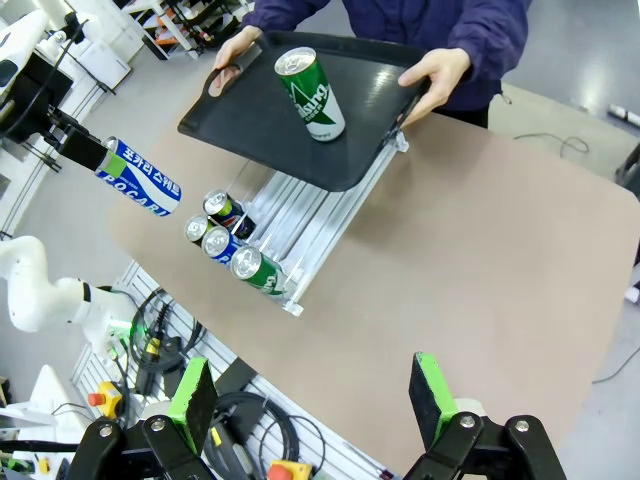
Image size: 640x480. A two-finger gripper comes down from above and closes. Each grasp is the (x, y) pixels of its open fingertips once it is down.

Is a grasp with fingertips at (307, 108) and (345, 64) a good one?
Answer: No

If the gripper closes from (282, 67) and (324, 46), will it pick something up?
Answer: No

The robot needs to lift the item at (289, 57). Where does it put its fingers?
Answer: [[279, 92], [330, 66]]

